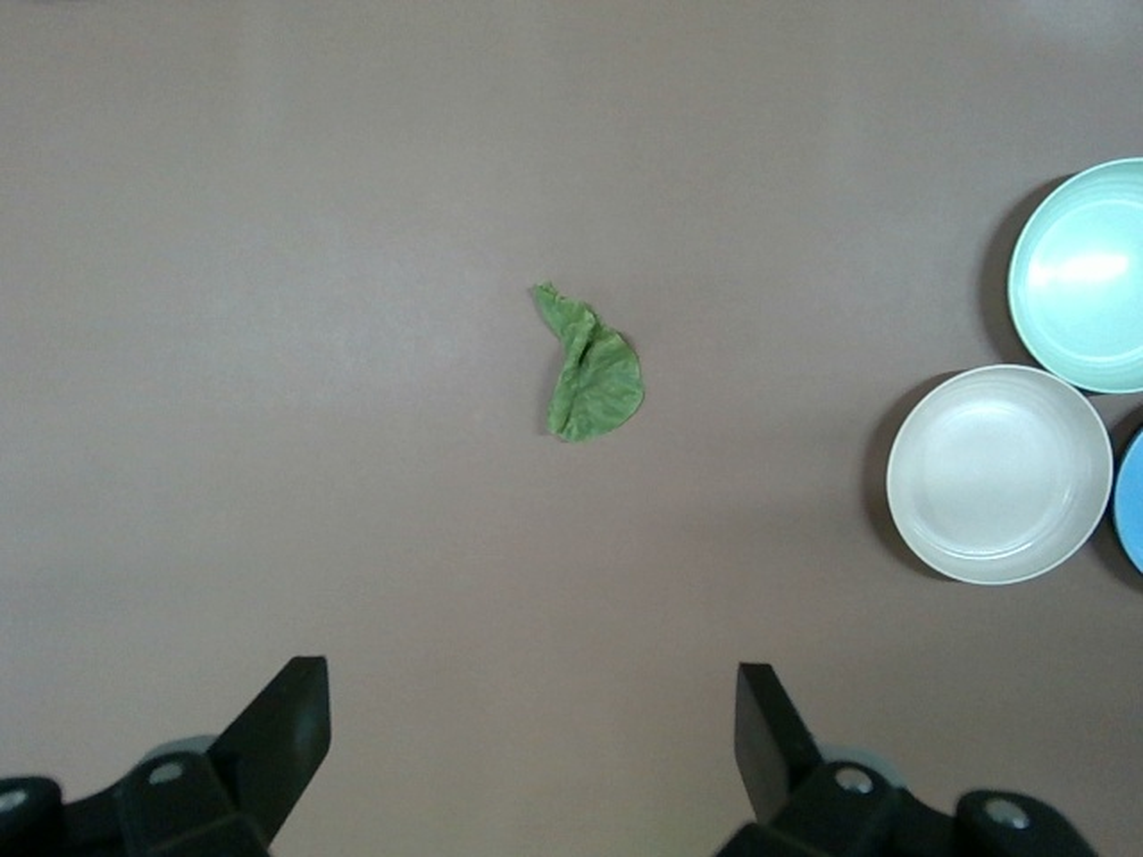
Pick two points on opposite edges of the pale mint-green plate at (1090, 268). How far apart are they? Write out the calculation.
Actual size: about 18.0 cm
Edge pixels: (1075, 175), (1075, 386)
Size in the image = 386 - 175 = 211 px
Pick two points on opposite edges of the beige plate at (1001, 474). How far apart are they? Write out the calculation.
Actual size: about 19.9 cm
Edge pixels: (999, 365), (999, 584)
Size in the image = 584 - 365 = 219 px
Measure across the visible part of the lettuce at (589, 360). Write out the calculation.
Actual size: about 11.8 cm
Edge pixels: (584, 305), (598, 434)
Size in the image = sqrt((598 - 584)^2 + (434 - 305)^2) = 130 px
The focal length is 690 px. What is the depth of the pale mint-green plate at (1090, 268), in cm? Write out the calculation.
Depth = focal length * actual size / size in the image = 690 * 18.0 / 211 = 58.9 cm
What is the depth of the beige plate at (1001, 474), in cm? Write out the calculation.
Depth = focal length * actual size / size in the image = 690 * 19.9 / 219 = 62.7 cm
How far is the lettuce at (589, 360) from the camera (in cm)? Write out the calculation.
Depth = focal length * actual size / size in the image = 690 * 11.8 / 130 = 62.6 cm
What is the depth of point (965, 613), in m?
0.649
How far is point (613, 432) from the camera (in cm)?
64.0
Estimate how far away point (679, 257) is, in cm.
62.2
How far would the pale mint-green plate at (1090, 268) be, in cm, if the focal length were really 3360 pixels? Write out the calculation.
Depth = focal length * actual size / size in the image = 3360 * 18.0 / 211 = 286.6 cm
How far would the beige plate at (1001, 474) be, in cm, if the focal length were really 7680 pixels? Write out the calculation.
Depth = focal length * actual size / size in the image = 7680 * 19.9 / 219 = 697.9 cm
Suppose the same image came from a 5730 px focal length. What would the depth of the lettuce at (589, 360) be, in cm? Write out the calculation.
Depth = focal length * actual size / size in the image = 5730 * 11.8 / 130 = 520.1 cm
